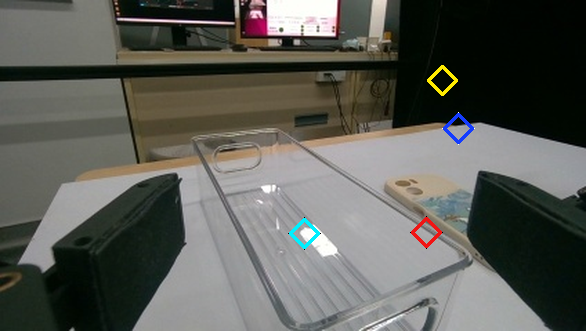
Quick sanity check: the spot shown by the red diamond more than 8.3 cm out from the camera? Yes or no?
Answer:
yes
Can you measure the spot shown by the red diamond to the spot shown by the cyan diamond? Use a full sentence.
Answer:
Going straight from the spot shown by the red diamond to the spot shown by the cyan diamond covers 13.4 cm.
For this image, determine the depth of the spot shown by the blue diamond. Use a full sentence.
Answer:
The camera's distance to the spot shown by the blue diamond comes out to 62.5 cm.
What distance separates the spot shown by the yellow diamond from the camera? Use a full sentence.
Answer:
Along the camera's viewing axis, the spot shown by the yellow diamond is 140.4 cm out.
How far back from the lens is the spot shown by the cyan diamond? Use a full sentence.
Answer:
From where the picture was taken, the spot shown by the cyan diamond is about 28.0 cm away.
